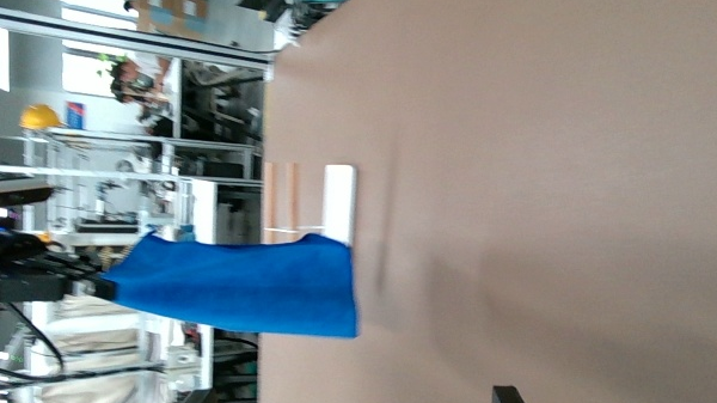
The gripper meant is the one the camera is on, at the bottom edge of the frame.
How far in front of the end effector tip, along its axis, is the cloth located at (290, 287) (centimetres)? Answer: 40.9
Should the hand be moved left or right to match up with the cloth located at (290, 287)? Answer: left
